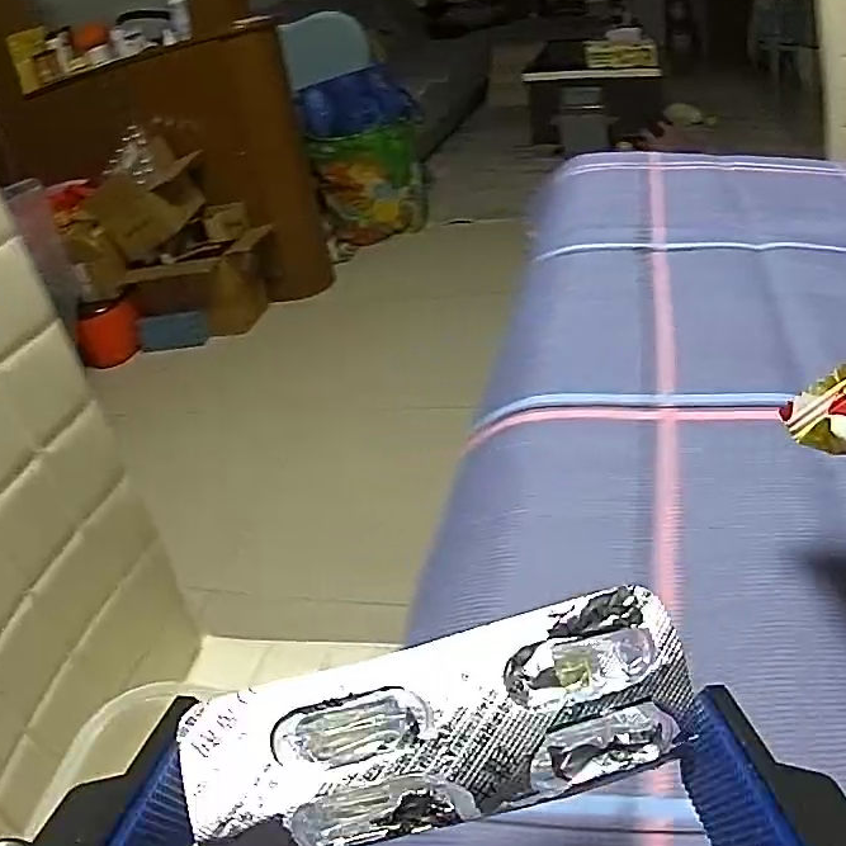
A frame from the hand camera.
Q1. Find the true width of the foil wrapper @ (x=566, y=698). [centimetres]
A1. 2.5 centimetres

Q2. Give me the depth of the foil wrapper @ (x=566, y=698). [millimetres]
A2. 105 millimetres

